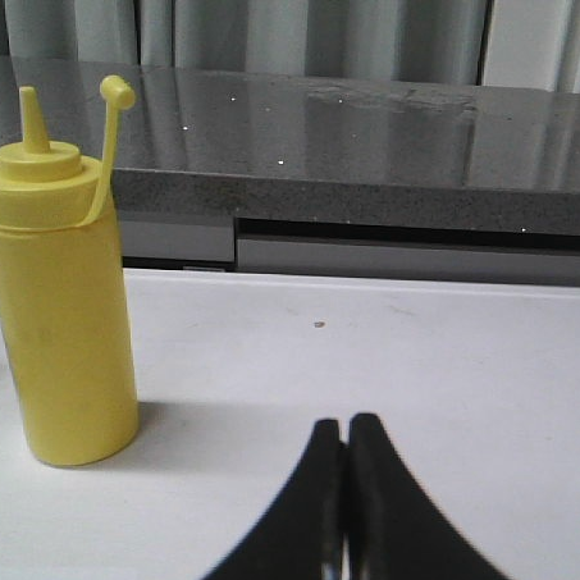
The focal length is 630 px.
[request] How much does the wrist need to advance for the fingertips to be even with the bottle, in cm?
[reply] About 19.2 cm
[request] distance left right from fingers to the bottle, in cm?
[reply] Left by 14.5 cm
